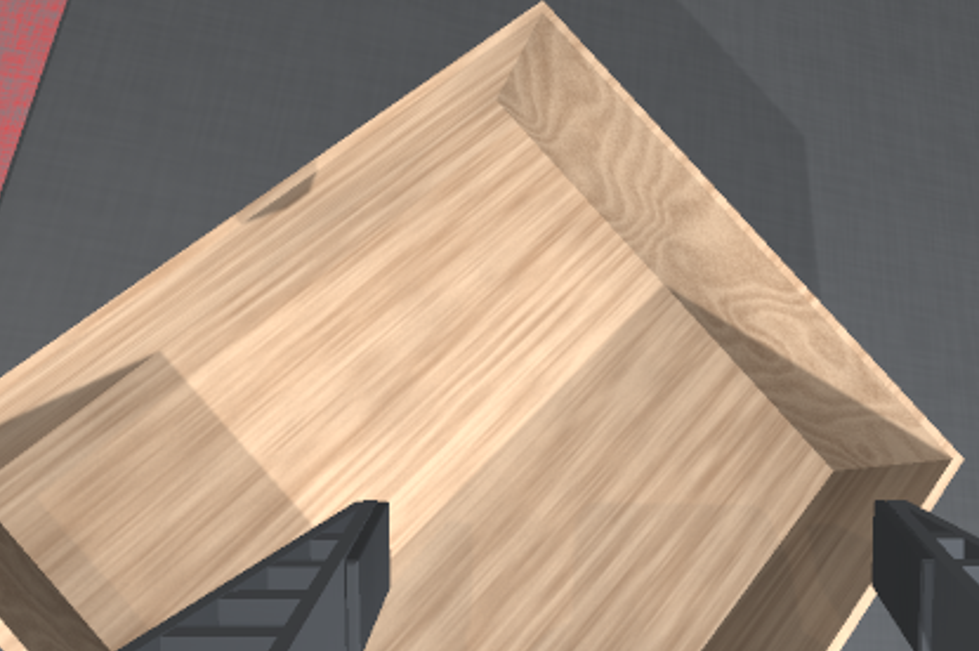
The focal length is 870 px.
Q: Q: in the end effector's frame, how should the end effector translate to align with the point at (774, 123) (cm)?
A: right: 7.2 cm, up: 8.5 cm
Q: Relative to where the hand is now, is the bin @ (465, 385) left or right?
A: left
Q: how far is the bin @ (465, 385) in front of gripper along the direction its pointing
I need it in cm.
A: 11.2 cm
Q: Identify whether the point at (432, 498) is left or right of the gripper in the image.
A: left
Q: Along the gripper's axis, how far is the point at (774, 123) ahead of the jaws (cm)?
A: 20.0 cm
Q: Project the fingertip-to-point at (432, 498) vector onto the approach axis: how long is it (cm)?
A: 9.5 cm
